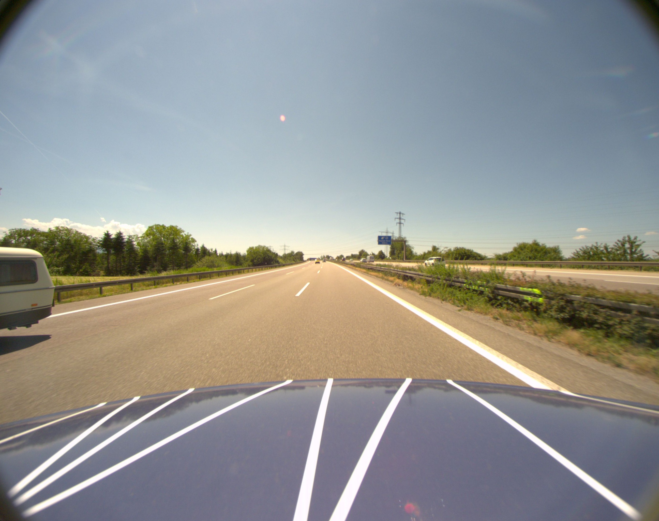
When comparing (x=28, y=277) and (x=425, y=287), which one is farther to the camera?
(x=425, y=287)

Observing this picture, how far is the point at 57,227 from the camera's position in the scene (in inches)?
2718

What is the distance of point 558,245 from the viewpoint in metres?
30.7

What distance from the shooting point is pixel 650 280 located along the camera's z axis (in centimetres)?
1269

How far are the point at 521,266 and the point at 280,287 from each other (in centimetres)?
2930

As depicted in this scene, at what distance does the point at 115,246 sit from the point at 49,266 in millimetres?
54044

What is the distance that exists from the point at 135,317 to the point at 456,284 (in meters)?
11.4

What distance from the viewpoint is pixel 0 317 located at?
4.59 meters

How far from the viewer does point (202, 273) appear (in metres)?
22.5

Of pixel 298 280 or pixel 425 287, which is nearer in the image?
pixel 425 287

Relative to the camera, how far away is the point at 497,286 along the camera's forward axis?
685 centimetres

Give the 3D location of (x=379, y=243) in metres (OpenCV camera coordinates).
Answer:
(15.24, -6.11, 72.28)

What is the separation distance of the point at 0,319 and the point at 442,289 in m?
12.4

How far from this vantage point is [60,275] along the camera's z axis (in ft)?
18.8

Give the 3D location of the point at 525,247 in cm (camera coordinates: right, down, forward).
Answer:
(2775, -227, 3297)

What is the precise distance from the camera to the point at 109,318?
7.60 meters

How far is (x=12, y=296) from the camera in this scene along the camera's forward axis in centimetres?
475

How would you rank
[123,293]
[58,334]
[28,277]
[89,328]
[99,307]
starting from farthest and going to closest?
[123,293] → [99,307] → [89,328] → [58,334] → [28,277]

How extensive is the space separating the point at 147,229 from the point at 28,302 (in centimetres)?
6081

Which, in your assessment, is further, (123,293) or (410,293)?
(123,293)

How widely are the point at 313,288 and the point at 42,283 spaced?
991cm

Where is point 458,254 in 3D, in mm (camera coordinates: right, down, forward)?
(26626, -1822, 48241)

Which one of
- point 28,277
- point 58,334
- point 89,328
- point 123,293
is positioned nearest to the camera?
point 28,277
